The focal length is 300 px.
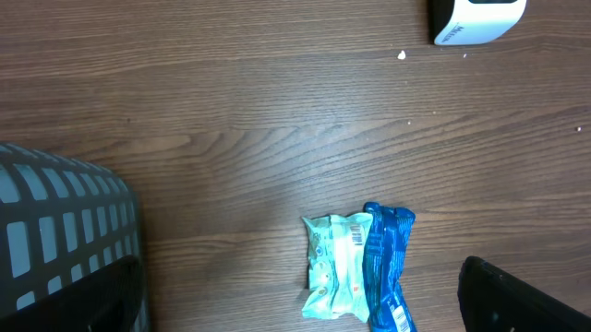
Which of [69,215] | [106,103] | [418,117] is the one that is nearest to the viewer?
[69,215]

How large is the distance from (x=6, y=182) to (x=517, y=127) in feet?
1.712

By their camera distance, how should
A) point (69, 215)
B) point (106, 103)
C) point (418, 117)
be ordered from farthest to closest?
1. point (418, 117)
2. point (106, 103)
3. point (69, 215)

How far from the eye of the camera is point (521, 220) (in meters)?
0.406

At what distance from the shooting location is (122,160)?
0.356 metres

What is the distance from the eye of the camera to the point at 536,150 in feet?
1.343

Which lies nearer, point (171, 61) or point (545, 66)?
point (171, 61)

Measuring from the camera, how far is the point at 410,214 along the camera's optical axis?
1.225ft

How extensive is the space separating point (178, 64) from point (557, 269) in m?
0.573

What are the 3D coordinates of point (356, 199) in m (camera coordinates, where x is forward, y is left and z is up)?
(0.383, -0.076, -0.042)

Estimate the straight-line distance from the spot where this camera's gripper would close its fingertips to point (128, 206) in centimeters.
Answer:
27.0

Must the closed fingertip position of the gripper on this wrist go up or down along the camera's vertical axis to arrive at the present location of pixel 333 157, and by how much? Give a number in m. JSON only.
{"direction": "up", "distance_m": 0.046}

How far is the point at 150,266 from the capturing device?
35.8cm

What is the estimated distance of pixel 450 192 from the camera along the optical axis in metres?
0.396

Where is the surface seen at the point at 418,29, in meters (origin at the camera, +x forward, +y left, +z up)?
(0.395, -0.161, 0.184)

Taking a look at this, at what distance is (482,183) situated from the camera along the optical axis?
0.401 metres

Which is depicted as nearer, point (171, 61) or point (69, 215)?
point (69, 215)

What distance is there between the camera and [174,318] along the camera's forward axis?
359 mm

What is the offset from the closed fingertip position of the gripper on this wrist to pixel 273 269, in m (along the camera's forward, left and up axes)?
(0.277, 0.028, -0.094)

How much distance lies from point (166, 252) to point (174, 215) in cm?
4.5

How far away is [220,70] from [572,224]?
521 millimetres

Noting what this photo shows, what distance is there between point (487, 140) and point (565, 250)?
0.191 metres

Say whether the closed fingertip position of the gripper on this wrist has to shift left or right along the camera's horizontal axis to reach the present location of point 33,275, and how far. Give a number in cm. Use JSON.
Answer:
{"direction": "left", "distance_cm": 13.6}

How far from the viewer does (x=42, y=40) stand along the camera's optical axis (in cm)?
35.0

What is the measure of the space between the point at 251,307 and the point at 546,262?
403 mm

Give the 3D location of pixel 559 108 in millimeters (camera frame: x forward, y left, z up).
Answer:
(414, -366, 82)

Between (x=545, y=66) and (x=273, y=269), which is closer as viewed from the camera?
(x=273, y=269)
